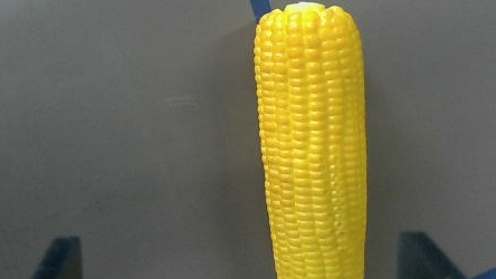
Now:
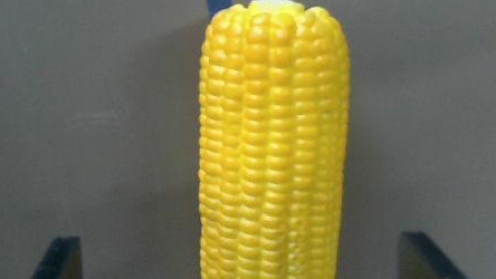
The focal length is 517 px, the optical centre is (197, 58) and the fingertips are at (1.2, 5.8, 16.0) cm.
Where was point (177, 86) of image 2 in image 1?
[237, 72]
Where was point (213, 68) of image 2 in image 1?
[264, 54]
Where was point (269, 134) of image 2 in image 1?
[309, 96]
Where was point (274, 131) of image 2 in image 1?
[311, 93]
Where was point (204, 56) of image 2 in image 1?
[257, 47]
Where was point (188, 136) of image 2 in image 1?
[248, 111]
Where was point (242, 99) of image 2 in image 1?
[287, 73]
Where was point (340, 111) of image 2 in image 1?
[357, 77]
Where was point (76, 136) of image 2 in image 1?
[167, 114]
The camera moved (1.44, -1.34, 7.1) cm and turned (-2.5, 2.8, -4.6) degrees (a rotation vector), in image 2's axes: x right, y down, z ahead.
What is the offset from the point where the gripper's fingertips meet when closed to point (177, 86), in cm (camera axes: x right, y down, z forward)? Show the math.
Same point in image 1: (237, 72)
Lens distortion: small
With the camera's turn undone = (237, 72) rotated by (2.5, -2.8, 4.6) degrees = (211, 52)
Shift in x = 211 - 177 = 34 px
Pixels from centre = 211 - 197 = 14 px
Depth = (focal length * move right - pixels from centre * move ahead) / shift = (517 * 1.44 - 14 * 7.1) / 34 = (744.48 - 99.4) / 34 = 645.08 / 34 = 19.0 cm
Right of the camera = (x - centre x) * depth / focal length = (177 - 197) * 19.0 / 517 = -0.7 cm
Down from the camera = (y - centre y) * depth / focal length = (86 - 58) * 19.0 / 517 = 1.0 cm
From the fingertips = (right, down, depth) - fingertips = (-0.7, 1.0, 19.0) - (1.2, 5.8, 16.0) = (-1.9, -4.8, 3.0) cm
Would closing now pinch that exact spot? no
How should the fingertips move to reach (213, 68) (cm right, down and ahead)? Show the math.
Same point in image 1: (264, 54)
Lens distortion: small
With the camera's turn undone = (264, 54) rotated by (2.5, -2.8, 4.6) degrees = (240, 36)
Shift in y = 36 - 68 = -32 px
Pixels from centre = 36 - 58 = -22 px
Depth = (focal length * move down - pixels from centre * move ahead) / shift = (517 * (-1.34) - (-22) * 7.1) / (-32) = (-692.78 - (-156.2)) / (-32) = -536.58 / (-32) = 16.8 cm
Right of the camera = (x - centre x) * depth / focal length = (213 - 197) * 16.8 / 517 = 0.5 cm
Down from the camera = (y - centre y) * depth / focal length = (68 - 58) * 16.8 / 517 = 0.3 cm
From the fingertips = (right, down, depth) - fingertips = (0.5, 0.3, 16.8) - (1.2, 5.8, 16.0) = (-0.7, -5.5, 0.8) cm
Would closing now pinch that exact spot? no
